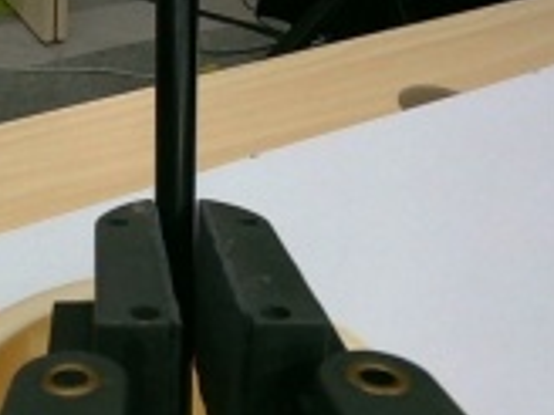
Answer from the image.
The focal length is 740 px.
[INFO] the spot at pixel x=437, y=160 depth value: 36.8 centimeters
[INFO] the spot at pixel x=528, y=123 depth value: 41.1 centimeters
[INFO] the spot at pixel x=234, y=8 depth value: 182.5 centimeters
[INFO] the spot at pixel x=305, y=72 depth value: 44.8 centimeters
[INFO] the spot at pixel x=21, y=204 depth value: 31.5 centimeters
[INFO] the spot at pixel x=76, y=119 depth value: 37.4 centimeters
